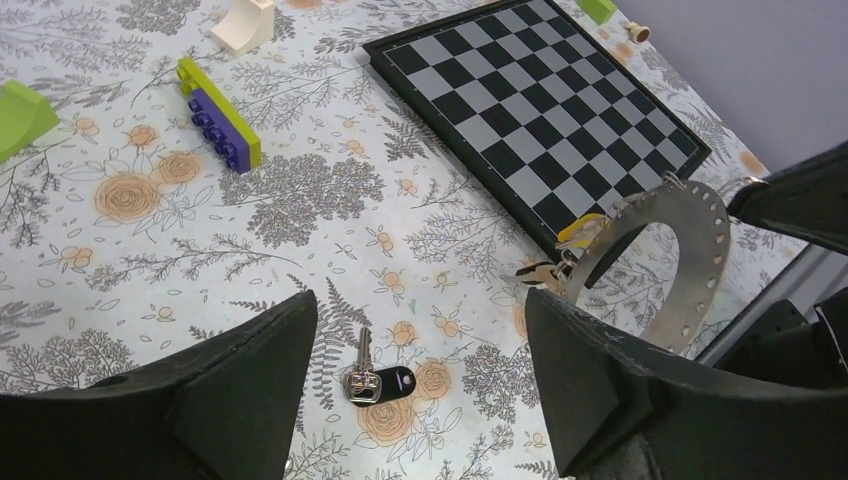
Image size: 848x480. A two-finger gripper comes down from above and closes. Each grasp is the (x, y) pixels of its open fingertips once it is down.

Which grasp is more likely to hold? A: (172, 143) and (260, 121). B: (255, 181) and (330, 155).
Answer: A

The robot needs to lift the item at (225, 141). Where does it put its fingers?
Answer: [[175, 137], [250, 116]]

